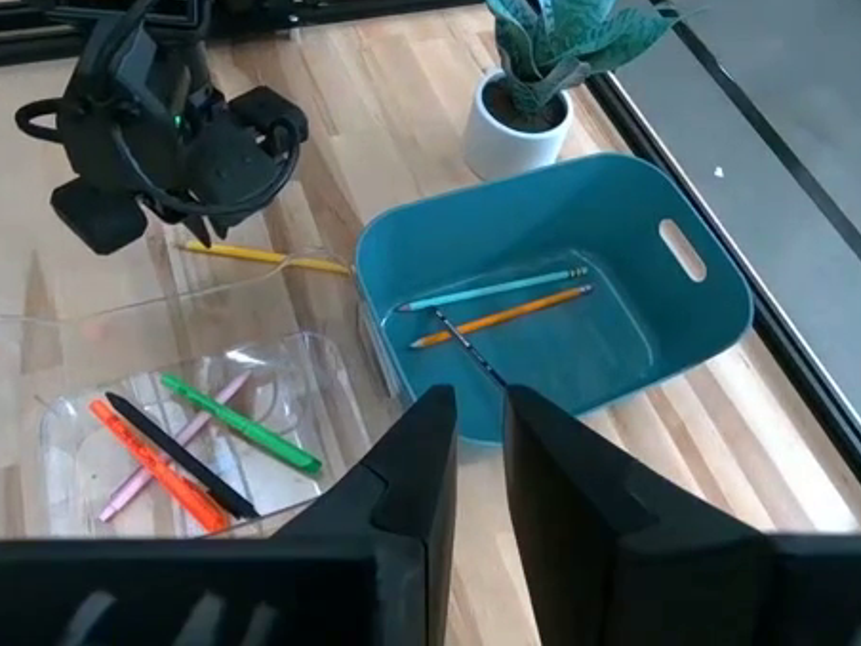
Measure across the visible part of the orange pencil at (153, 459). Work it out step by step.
True size ≈ 14.0 cm
Opposite edges: (95, 401), (223, 529)
Apparent size = √((223 - 95)² + (529 - 401)²) = 181 px
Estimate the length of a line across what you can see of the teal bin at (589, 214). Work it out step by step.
True size ≈ 20.6 cm
Opposite edges: (519, 178), (589, 410)
Apparent size = √((589 - 519)² + (410 - 178)²) = 242 px
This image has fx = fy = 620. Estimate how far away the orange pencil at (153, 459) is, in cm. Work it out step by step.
Distance = focal length · true size / apparent size = 620 · 14.0 / 181 = 48.0 cm
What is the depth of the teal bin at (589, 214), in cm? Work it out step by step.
Distance = focal length · true size / apparent size = 620 · 20.6 / 242 = 52.8 cm
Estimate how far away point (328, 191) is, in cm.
60.3
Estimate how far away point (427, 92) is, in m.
0.691
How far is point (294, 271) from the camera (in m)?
0.553
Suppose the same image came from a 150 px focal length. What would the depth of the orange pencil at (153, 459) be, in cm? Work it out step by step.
Distance = focal length · true size / apparent size = 150 · 14.0 / 181 = 11.6 cm
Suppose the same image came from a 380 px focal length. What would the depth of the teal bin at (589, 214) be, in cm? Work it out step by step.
Distance = focal length · true size / apparent size = 380 · 20.6 / 242 = 32.3 cm
